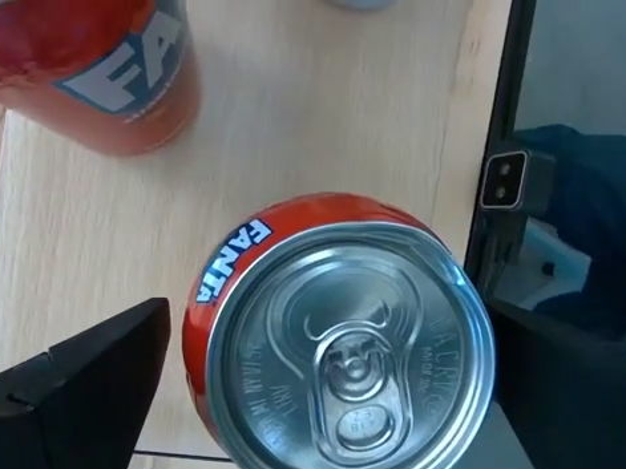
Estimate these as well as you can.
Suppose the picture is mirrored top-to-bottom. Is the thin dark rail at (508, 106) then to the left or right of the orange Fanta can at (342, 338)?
right
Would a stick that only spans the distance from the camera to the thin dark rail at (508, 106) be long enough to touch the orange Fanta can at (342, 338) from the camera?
yes
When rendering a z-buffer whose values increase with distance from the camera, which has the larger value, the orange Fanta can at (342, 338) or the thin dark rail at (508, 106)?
the thin dark rail
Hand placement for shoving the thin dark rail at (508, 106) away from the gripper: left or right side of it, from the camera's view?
left
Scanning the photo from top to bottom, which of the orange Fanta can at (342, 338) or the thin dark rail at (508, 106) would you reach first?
the thin dark rail
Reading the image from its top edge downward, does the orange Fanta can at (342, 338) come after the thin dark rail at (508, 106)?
yes
